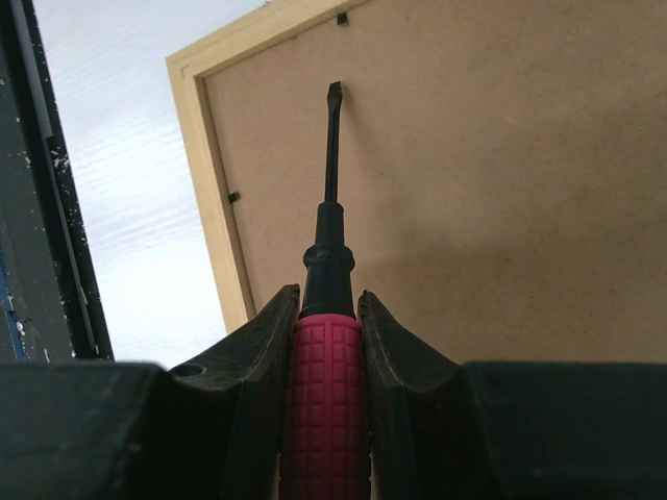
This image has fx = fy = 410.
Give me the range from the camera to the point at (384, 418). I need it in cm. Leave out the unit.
7.2

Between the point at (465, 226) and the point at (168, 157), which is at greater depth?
point at (168, 157)

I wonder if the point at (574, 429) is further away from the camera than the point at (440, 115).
Nope

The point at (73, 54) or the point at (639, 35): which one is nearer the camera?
point at (639, 35)

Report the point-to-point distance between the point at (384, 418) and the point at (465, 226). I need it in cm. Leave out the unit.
10.7

